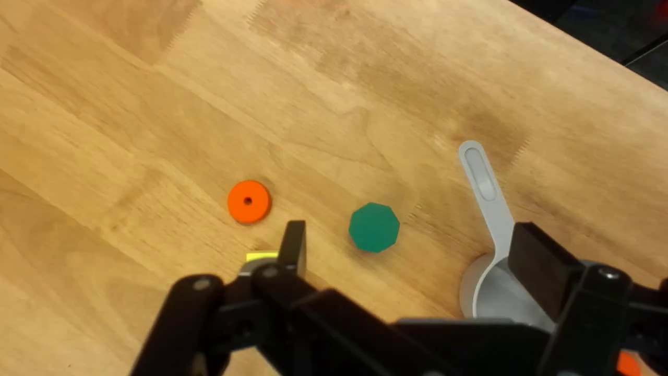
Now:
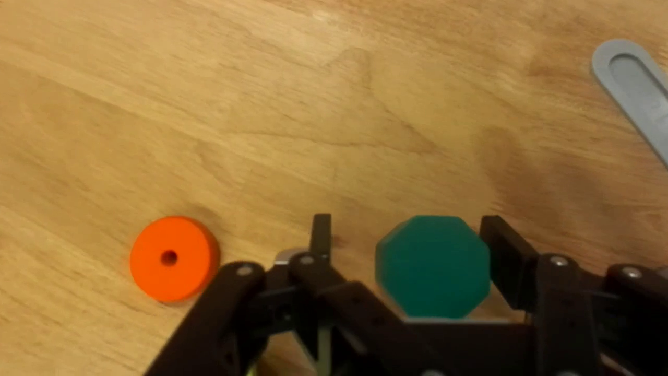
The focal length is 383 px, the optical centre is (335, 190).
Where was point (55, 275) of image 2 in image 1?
[186, 199]
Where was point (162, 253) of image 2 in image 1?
[244, 198]
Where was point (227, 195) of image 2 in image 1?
[280, 174]
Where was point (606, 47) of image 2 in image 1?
[465, 143]
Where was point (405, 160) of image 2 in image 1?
[376, 173]
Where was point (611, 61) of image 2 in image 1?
[466, 150]
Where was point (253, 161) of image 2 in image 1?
[296, 158]
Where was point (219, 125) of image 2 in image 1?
[281, 136]
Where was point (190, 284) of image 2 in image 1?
[256, 215]
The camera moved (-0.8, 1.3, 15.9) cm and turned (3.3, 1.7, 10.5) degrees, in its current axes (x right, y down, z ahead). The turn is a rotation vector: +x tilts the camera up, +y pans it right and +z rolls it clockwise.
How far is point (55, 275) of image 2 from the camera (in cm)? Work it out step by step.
Same point in image 1: (186, 199)
Lens distortion: small
Without the rotation = (186, 199) rotated by (-3.3, -1.7, -10.5) degrees = (178, 250)
Parallax in x = 178 − 55 = 123 px
Pixels from centre = 178 − 335 = -157 px
Depth = (focal length × move right − pixels from centre × move ahead) ÷ parallax = (383 × (-0.8) − (-157) × 15.9) ÷ 123 = (-306.4 − (-2496.3)) ÷ 123 = 2189.9 ÷ 123 = 17.8 cm
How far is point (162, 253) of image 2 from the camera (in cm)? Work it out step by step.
Same point in image 1: (244, 198)
Lens distortion: small
Without the rotation = (244, 198) rotated by (-3.3, -1.7, -10.5) degrees = (237, 238)
Parallax in x = 237 − 162 = 75 px
Pixels from centre = 237 − 335 = -98 px
Depth = (focal length × move right − pixels from centre × move ahead) ÷ parallax = (383 × (-0.8) − (-98) × 15.9) ÷ 75 = (-306.4 − (-1558.2)) ÷ 75 = 1251.8 ÷ 75 = 16.7 cm
